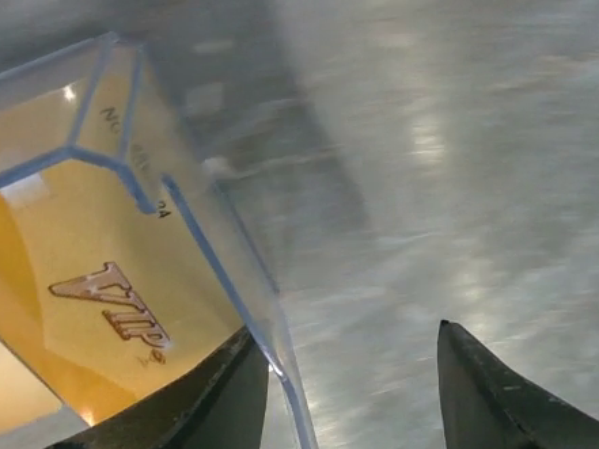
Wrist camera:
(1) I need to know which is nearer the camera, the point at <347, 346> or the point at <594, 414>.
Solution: The point at <347, 346>
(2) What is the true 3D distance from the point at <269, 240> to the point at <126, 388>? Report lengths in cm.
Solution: 6.1 cm
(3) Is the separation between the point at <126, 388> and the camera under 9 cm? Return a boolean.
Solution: False
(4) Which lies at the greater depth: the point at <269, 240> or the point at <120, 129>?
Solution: The point at <269, 240>
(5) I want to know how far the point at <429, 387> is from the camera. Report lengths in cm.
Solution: 21.0 cm
